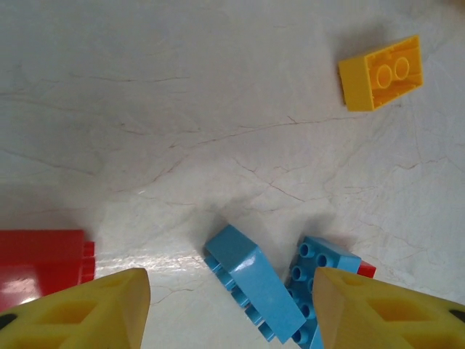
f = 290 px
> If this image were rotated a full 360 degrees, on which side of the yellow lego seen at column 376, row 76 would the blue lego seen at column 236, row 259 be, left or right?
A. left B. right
A. left
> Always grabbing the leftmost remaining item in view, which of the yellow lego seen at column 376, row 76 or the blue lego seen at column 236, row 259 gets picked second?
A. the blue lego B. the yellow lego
B. the yellow lego
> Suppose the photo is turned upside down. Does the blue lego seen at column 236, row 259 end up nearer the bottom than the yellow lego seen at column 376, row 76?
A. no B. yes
A. no
